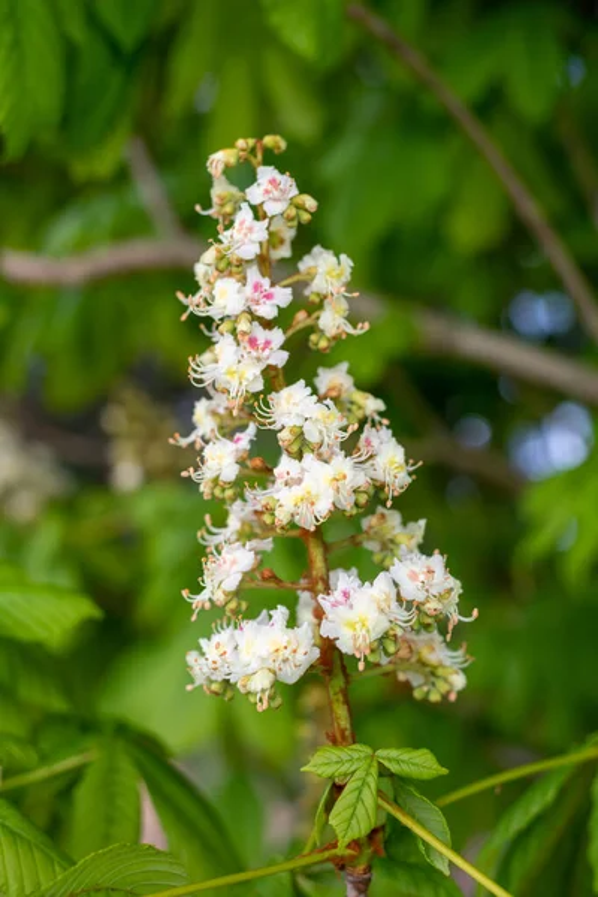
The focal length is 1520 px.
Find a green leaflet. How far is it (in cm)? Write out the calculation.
Pixel: (120, 873)
Endpoints: (35, 894), (181, 866)
Apparent size = √((181 − 35)² + (894 − 866)²) = 149 px
Real size ≈ 5.2 cm
Distance from the camera = focal length × real size / apparent size = 1520 × 5.2 / 149 = 53.0 cm
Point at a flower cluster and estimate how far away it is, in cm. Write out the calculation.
Pixel: (302, 462)
Endpoints: (235, 144), (361, 669)
Apparent size = √((361 − 235)² + (669 − 144)²) = 540 px
Real size ≈ 19.4 cm
Distance from the camera = focal length × real size / apparent size = 1520 × 19.4 / 540 = 54.6 cm
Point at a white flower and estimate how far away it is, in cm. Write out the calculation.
Pixel: (355, 624)
Endpoints: (319, 600), (380, 637)
Apparent size = √((380 − 319)² + (637 − 600)²) = 71 px
Real size ≈ 2.5 cm
Distance from the camera = focal length × real size / apparent size = 1520 × 2.5 / 71 = 53.5 cm
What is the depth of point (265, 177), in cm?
55.0
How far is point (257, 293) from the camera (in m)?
0.544
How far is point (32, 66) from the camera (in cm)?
70.3
